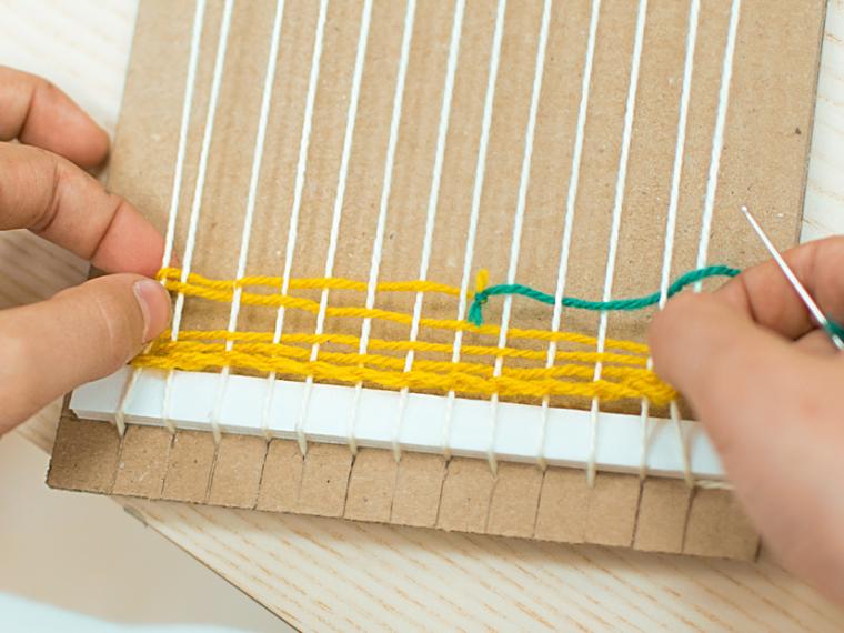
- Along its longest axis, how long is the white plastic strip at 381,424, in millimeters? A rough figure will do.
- 148 millimeters
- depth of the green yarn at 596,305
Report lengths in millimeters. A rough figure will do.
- 367 millimeters
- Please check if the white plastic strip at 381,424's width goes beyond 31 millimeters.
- no
